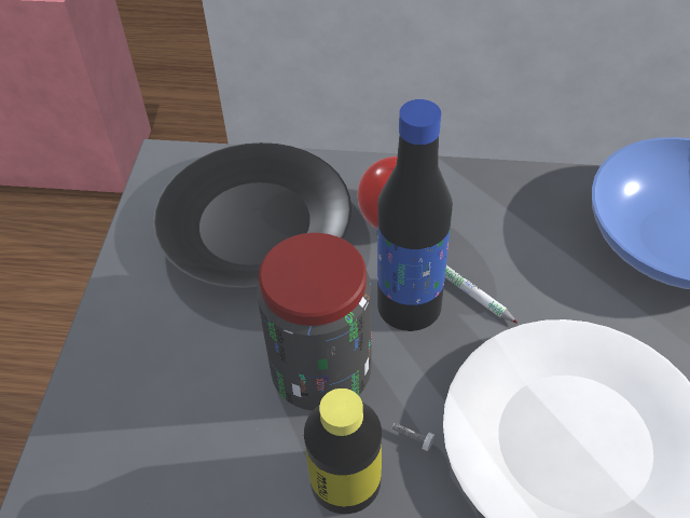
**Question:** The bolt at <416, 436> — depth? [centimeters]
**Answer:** Roughly 66.9 cm.

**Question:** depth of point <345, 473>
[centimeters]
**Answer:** Its depth is about 58.3 cm.

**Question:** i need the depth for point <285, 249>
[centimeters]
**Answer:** I'd estimate 63.0 cm.

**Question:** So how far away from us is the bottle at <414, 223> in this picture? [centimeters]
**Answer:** About 63.7 cm.

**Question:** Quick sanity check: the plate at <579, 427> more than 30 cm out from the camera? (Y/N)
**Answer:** Y

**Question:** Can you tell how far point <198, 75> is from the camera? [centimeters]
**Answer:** Roughly 222.7 cm from the viewpoint.

